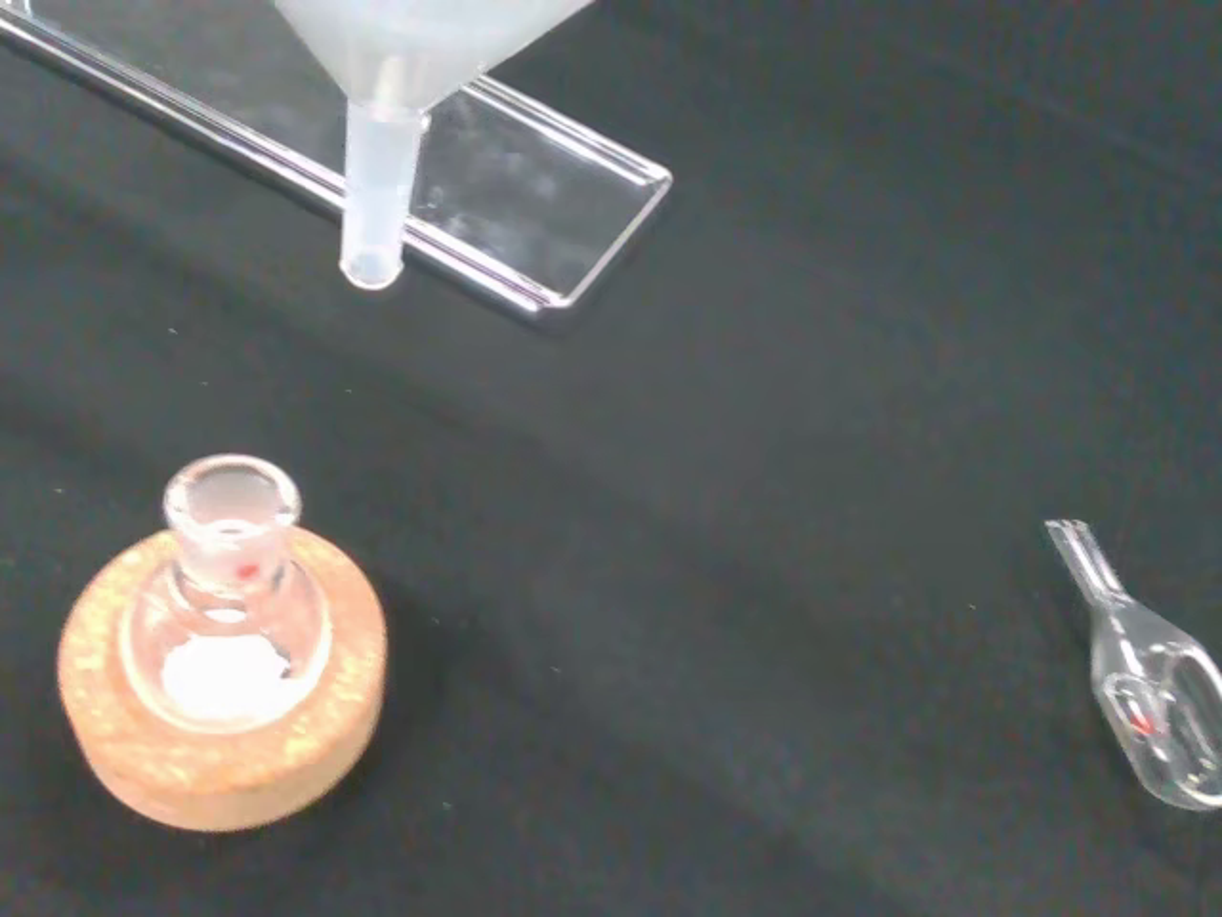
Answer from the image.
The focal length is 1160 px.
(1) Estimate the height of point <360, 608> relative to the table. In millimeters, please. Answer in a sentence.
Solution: It's 30 mm up.
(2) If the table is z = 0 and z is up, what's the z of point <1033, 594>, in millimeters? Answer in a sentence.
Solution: Its height is 0 mm.
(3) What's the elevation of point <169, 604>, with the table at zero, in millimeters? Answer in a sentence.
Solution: Its height is 48 mm.
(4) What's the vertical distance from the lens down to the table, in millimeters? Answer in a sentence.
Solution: It's 313 mm up.
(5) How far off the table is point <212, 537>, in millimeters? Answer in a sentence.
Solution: Its height is 88 mm.
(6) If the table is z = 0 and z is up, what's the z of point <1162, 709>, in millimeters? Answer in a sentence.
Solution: It's 15 mm up.
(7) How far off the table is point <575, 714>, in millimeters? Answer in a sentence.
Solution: It's 0 mm up.
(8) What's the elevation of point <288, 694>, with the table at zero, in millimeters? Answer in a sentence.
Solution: It's 32 mm up.
